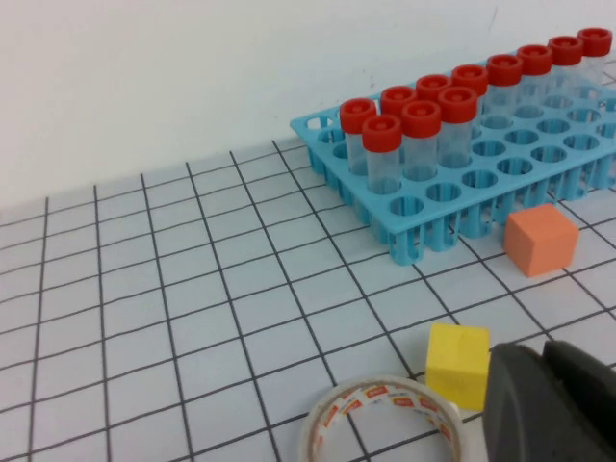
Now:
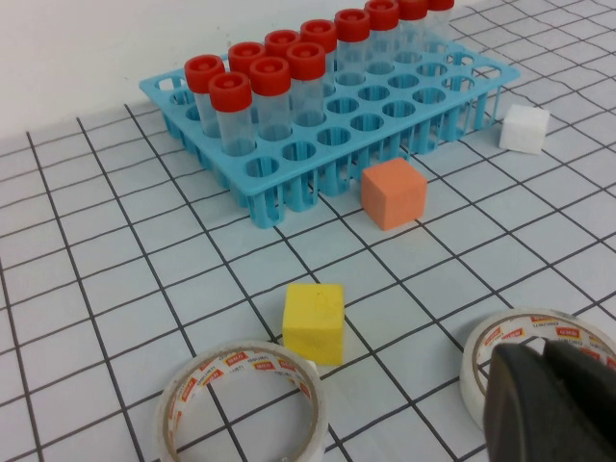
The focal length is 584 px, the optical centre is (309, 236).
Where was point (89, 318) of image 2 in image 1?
[238, 337]
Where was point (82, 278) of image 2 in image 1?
[232, 300]
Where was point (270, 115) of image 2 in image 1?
[416, 155]
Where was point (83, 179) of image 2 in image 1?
[234, 208]
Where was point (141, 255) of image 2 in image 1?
[286, 282]
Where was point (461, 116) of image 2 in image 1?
[613, 164]
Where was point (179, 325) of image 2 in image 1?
[320, 353]
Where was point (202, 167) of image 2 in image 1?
[343, 203]
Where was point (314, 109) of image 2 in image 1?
[460, 151]
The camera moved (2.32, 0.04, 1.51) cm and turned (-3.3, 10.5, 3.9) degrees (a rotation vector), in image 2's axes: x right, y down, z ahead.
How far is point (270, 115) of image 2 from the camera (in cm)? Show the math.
Same point in image 1: (416, 155)
Lens distortion: small
Corrected for the turn = (416, 155) rotated by (3.3, -10.5, -3.9) degrees = (302, 118)
Disparity in x = 302 - 270 = 32 px
Pixels from centre = 302 - 309 = -7 px
Depth = (focal length * move right - pixels from centre * move ahead) / disparity = (584 * 2.32 - (-7) * 1.51) / 32 = (1354.88 - (-10.57)) / 32 = 1365.45 / 32 = 42.7 cm
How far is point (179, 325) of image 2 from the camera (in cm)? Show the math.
Same point in image 1: (320, 353)
Lens distortion: small
Corrected for the turn = (320, 353) rotated by (3.3, -10.5, -3.9) degrees = (219, 322)
Disparity in x = 219 - 179 = 40 px
Pixels from centre = 219 - 309 = -90 px
Depth = (focal length * move right - pixels from centre * move ahead) / disparity = (584 * 2.32 - (-90) * 1.51) / 40 = (1354.88 - (-135.9)) / 40 = 1490.78 / 40 = 37.3 cm
